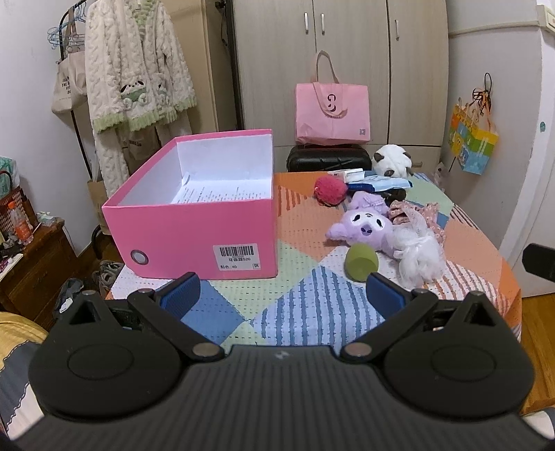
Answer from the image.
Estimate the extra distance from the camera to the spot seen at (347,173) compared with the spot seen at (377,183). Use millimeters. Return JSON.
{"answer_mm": 60}
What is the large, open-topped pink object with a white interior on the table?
A box or bin
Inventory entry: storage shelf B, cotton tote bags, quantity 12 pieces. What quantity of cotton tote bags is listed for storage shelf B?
12 pieces
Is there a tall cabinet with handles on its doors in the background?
Yes, a tall cabinet stands behind the table.
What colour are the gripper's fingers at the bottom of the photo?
The gripper's fingers are black.
